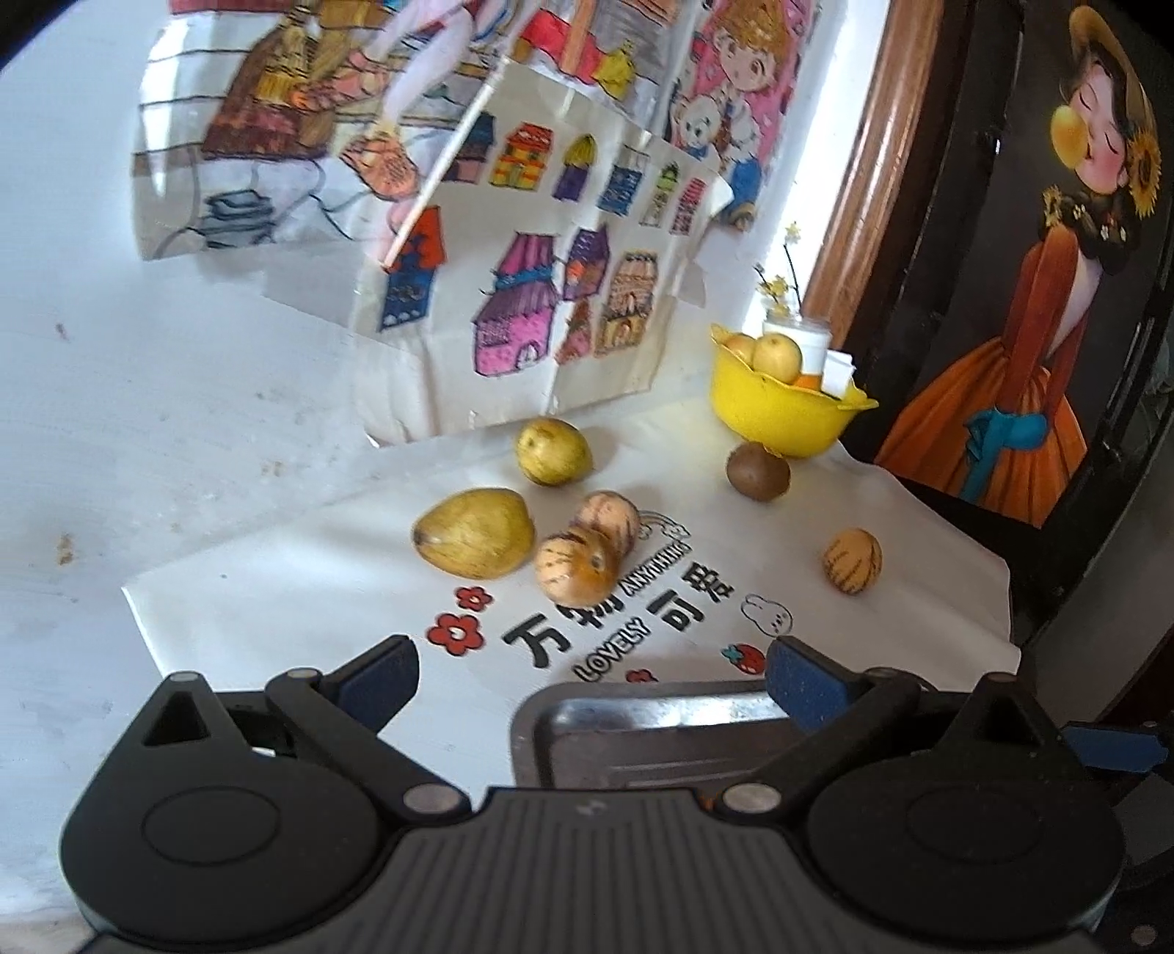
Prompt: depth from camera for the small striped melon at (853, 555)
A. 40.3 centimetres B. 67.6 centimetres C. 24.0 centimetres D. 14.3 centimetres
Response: A.

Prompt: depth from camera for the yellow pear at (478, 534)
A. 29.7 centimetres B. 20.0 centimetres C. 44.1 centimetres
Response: A.

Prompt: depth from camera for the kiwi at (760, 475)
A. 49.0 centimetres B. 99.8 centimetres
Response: A.

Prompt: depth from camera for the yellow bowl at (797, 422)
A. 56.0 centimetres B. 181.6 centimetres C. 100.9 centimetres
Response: A.

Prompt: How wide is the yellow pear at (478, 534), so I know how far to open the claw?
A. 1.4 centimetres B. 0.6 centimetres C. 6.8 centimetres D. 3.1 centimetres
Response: C.

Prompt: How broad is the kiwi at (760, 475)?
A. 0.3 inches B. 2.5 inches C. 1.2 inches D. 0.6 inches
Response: B.

